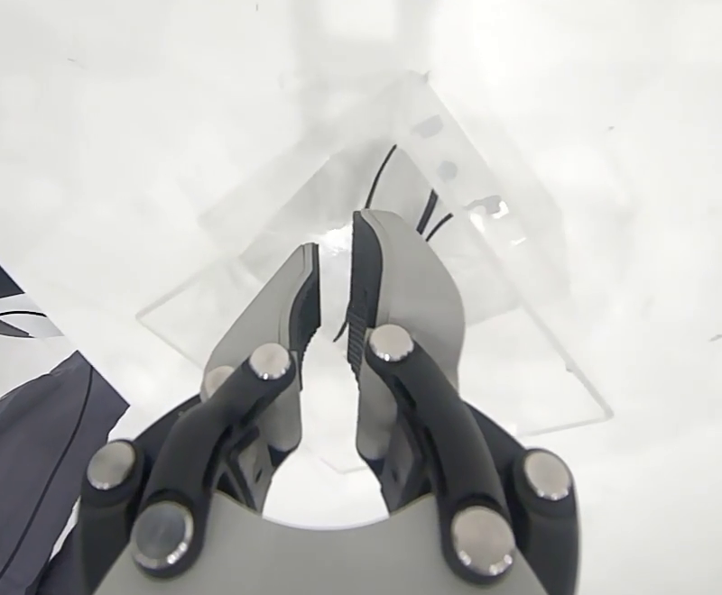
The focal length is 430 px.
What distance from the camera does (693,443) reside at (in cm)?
18.9

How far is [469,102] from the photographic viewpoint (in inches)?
4.20

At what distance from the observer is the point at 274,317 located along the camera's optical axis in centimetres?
10.1

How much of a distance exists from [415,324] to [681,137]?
79mm

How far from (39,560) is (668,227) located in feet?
2.476

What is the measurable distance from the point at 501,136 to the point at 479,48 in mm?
23

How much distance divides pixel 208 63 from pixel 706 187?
133 mm

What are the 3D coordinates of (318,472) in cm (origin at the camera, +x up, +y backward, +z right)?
(-10.0, -26.1, -2.2)

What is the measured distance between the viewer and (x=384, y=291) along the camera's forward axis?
0.102m

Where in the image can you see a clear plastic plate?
[502,331]

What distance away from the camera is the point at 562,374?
0.171m

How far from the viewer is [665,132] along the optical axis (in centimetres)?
10.7

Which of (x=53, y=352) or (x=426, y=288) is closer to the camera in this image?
(x=426, y=288)

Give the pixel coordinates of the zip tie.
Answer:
(382, 170)

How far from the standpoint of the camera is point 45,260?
0.559ft

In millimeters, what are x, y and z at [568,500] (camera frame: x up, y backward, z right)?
(-31, -73, 32)

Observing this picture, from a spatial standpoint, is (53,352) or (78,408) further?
(53,352)

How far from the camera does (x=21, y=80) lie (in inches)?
4.49

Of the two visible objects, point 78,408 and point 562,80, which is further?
point 78,408
